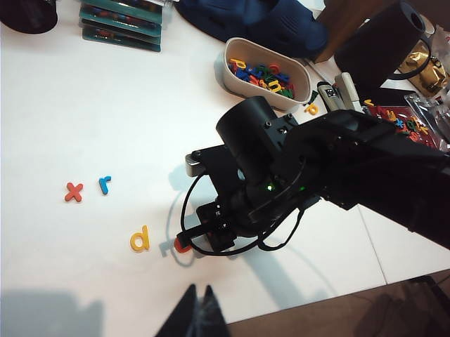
Query: Along the gripper's pointing direction, would the yellow letter lie beyond a 50 cm advance?
A: No
B: Yes
Result: A
Query: The yellow letter sideways from the fingers: how far?
A: 11.4 cm to the right
B: 11.4 cm to the left
Result: B
